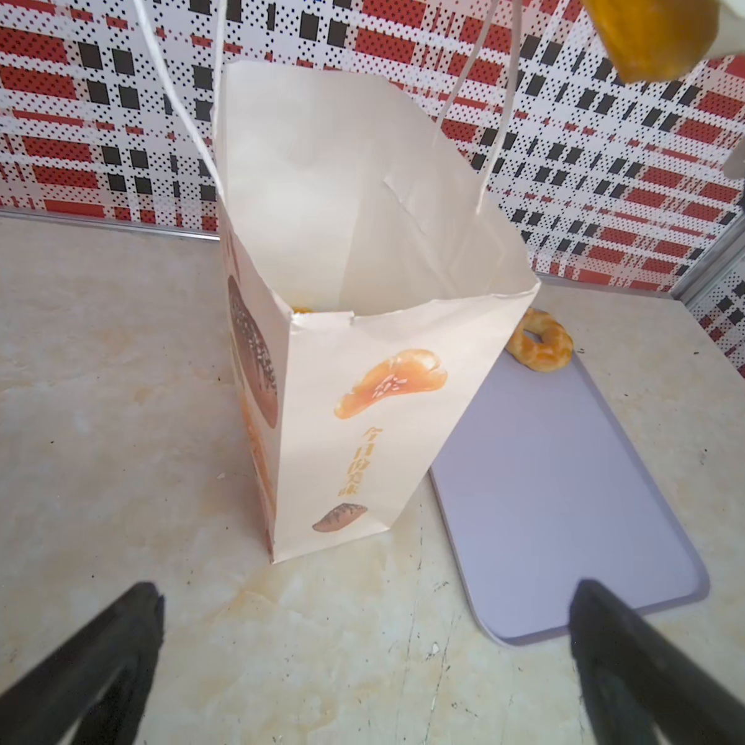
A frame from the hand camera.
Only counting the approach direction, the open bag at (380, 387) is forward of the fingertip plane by 0.112 metres.
